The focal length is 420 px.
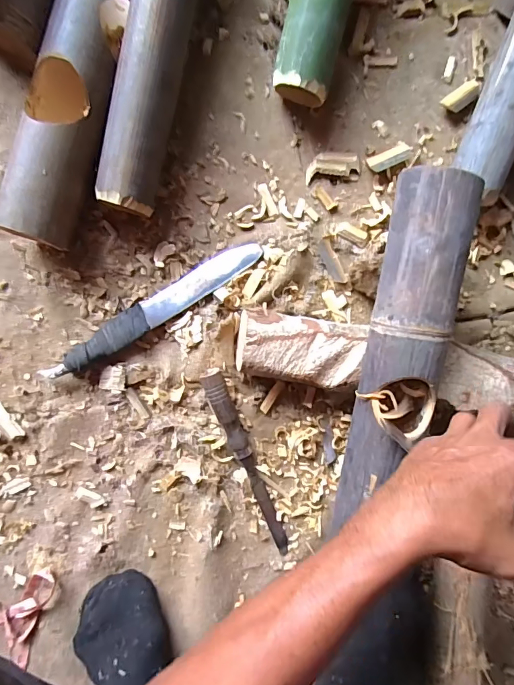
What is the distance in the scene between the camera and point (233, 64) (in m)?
0.482

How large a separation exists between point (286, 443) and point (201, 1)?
1.690 feet

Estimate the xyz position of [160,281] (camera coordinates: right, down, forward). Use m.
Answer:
(-0.113, -0.071, 0.492)

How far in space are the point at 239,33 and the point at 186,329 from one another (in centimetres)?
34.3

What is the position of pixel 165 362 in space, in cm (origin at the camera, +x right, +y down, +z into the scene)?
(-10.8, 2.3, 49.5)

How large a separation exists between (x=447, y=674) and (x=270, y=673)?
374 millimetres

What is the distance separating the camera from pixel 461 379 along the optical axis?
0.471m

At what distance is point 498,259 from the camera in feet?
1.706

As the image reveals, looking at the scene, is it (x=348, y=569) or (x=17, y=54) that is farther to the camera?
(x=17, y=54)

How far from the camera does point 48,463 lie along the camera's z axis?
494 mm

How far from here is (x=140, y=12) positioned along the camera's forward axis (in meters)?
0.400

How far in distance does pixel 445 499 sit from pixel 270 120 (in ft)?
1.429

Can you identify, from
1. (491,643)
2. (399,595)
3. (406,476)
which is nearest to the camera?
(406,476)

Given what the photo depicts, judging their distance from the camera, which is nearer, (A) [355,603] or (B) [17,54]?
(A) [355,603]

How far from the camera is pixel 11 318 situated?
1.565ft

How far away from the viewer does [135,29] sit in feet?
1.317

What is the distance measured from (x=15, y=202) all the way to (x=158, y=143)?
0.501 feet

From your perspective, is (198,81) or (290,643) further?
(198,81)

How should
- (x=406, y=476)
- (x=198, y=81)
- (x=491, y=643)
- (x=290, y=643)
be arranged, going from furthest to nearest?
(x=491, y=643) > (x=198, y=81) > (x=406, y=476) > (x=290, y=643)

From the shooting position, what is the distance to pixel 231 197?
49.2 centimetres

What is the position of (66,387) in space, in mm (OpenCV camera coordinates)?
(-222, 52, 490)

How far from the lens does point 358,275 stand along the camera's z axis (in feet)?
1.617

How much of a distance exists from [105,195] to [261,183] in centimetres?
17.7
